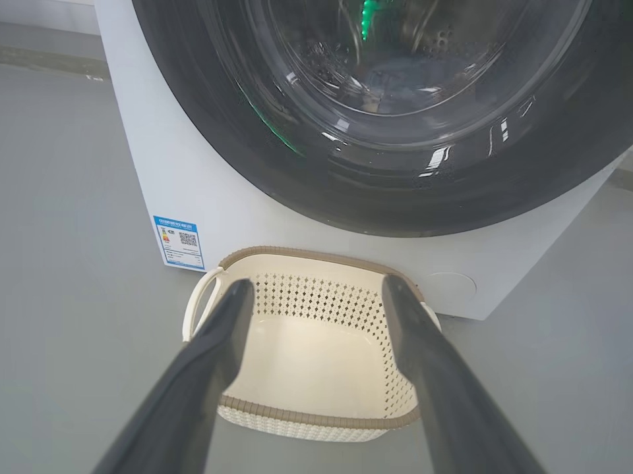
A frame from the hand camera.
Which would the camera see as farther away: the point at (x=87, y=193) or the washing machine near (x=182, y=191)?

the point at (x=87, y=193)

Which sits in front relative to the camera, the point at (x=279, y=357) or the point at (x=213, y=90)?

the point at (x=213, y=90)

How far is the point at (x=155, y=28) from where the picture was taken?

26.7 cm

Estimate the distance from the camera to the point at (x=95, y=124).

80.4 cm

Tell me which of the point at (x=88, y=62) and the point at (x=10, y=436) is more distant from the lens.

the point at (x=88, y=62)

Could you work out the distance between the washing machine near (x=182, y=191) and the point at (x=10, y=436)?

34.9 cm

